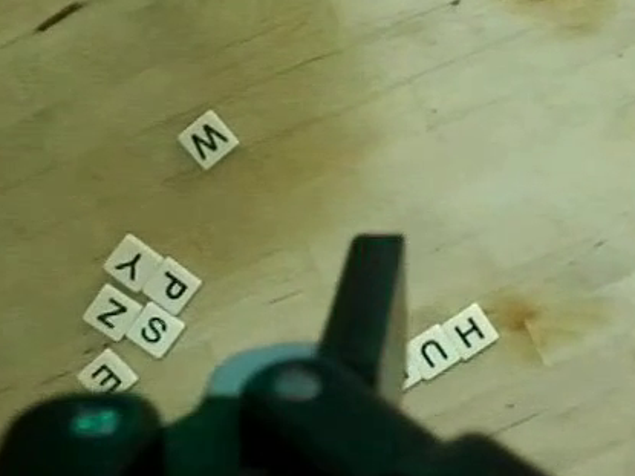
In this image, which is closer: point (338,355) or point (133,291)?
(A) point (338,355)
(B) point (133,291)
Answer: A
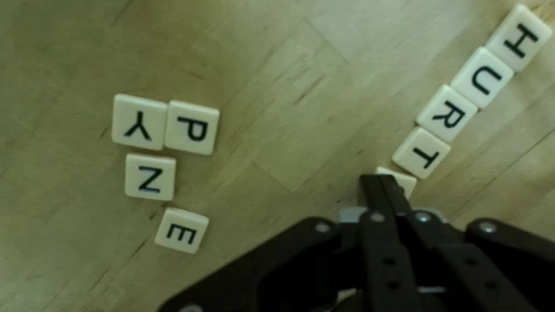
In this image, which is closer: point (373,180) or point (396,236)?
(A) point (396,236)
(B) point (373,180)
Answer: A
